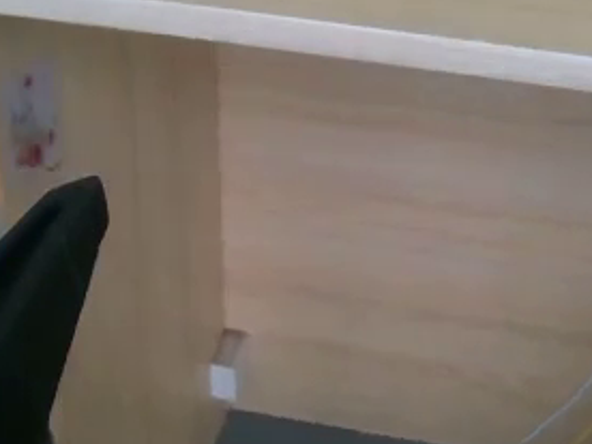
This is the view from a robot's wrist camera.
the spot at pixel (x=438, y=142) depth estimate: 880 mm
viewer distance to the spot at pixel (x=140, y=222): 723 mm
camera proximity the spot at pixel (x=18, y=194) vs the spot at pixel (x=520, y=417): the spot at pixel (x=18, y=194)
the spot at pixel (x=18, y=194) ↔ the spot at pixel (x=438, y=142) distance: 530 mm
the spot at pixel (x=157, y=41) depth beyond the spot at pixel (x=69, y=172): 104 mm
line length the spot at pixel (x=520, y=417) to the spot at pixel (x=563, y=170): 481 mm
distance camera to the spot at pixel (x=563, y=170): 872 mm
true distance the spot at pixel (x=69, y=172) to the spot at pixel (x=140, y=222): 153 mm
